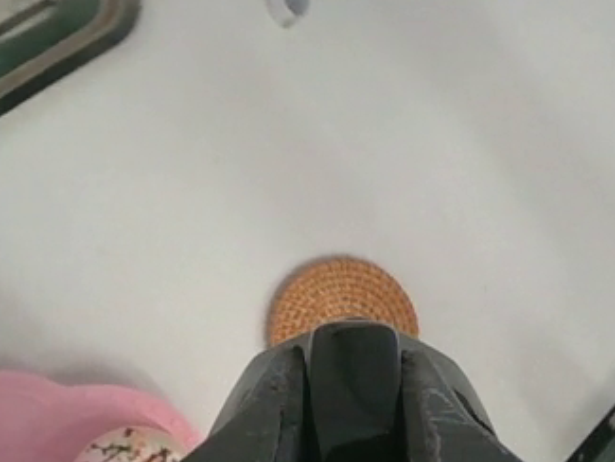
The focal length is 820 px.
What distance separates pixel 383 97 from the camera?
0.545 metres

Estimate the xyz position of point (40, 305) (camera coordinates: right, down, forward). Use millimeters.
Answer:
(-146, 42, 458)

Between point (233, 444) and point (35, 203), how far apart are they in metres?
0.395

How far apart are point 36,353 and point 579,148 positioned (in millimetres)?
399

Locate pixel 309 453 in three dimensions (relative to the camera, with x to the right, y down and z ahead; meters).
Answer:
(0.000, 0.031, 0.113)

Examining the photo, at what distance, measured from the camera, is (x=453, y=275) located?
21.47 inches

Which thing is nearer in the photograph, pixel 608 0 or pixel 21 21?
pixel 21 21

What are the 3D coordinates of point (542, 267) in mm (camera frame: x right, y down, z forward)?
(168, 26, 570)

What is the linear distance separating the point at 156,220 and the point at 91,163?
0.048 metres

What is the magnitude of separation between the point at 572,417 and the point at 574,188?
16.7 centimetres

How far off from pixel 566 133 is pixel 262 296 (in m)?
0.263

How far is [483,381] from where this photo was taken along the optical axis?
0.541 metres

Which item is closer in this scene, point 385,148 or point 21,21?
point 21,21

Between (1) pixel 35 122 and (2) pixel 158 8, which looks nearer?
(1) pixel 35 122

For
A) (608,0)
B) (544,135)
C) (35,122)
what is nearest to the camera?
(35,122)

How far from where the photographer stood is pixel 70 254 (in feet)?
1.531

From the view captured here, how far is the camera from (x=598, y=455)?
1.858ft

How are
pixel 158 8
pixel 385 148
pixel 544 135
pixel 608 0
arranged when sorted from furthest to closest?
pixel 608 0 → pixel 544 135 → pixel 385 148 → pixel 158 8

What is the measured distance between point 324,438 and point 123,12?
16.68 inches

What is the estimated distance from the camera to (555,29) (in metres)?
0.601

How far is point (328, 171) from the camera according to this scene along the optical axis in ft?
1.723

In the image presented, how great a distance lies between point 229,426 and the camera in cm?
10.3

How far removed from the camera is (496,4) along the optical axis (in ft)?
1.922
